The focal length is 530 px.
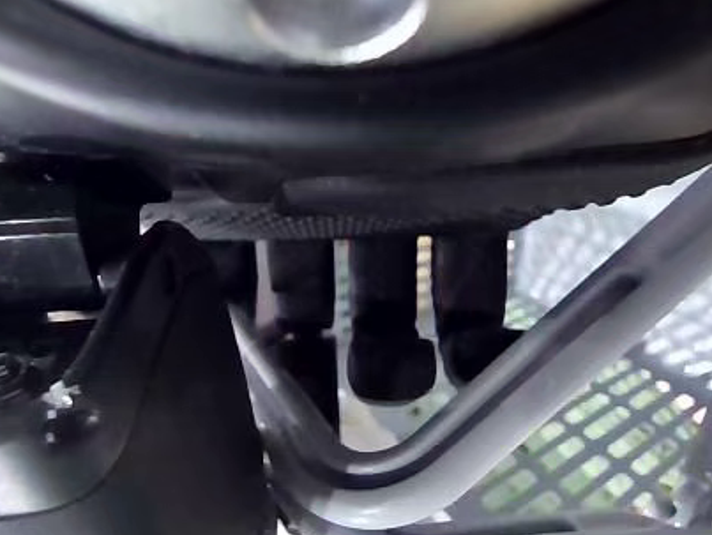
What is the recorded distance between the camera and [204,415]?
0.063 metres

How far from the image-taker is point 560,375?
0.282ft

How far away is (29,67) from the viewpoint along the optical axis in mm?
44

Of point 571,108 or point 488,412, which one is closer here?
point 571,108

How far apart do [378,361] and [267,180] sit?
7.8 cm

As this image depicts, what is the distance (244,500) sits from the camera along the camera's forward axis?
0.072 m

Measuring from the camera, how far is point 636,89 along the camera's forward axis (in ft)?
0.180

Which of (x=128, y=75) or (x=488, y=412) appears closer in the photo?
(x=128, y=75)

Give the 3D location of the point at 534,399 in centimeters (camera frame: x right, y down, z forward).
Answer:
(2.7, 2.0, 8.5)

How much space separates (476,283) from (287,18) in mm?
98

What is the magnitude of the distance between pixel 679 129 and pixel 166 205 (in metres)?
0.058

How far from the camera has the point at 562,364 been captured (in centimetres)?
8.6

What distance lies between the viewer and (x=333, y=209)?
0.066m

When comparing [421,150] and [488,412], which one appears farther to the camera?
[488,412]

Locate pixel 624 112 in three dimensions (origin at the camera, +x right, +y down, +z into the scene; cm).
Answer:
(2.5, -1.5, 5.7)

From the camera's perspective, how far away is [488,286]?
135 mm

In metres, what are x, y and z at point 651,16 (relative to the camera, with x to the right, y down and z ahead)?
(0.025, -0.021, 0.052)

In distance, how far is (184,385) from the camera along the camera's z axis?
60mm

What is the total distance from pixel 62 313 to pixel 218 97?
30 millimetres

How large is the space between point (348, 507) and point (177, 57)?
0.067 m
